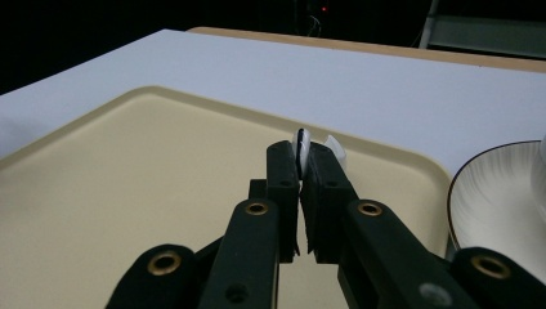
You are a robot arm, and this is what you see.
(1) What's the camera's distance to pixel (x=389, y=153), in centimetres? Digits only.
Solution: 23.5
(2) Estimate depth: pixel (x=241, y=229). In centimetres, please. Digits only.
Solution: 6.4
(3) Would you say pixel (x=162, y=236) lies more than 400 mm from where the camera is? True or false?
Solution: False
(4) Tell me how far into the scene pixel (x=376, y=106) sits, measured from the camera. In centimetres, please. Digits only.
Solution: 30.9
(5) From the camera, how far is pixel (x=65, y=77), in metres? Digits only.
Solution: 0.453
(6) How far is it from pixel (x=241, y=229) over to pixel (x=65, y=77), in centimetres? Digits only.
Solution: 53.1
